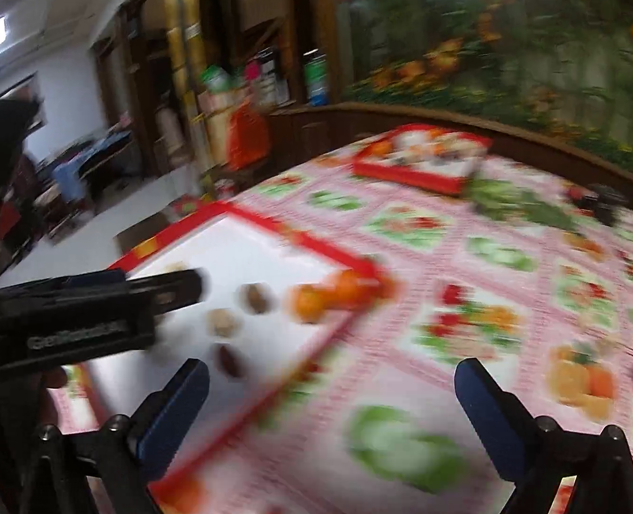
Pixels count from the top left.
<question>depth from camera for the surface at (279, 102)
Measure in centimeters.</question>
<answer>148.6 cm</answer>
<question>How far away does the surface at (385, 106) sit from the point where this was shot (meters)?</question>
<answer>1.164 m</answer>
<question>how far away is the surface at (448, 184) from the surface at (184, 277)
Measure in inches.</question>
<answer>13.8 in</answer>
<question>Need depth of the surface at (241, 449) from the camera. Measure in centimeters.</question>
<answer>14.8 cm</answer>
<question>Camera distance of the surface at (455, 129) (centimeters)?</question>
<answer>101.0 cm</answer>
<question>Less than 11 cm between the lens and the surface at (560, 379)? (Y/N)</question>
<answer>N</answer>
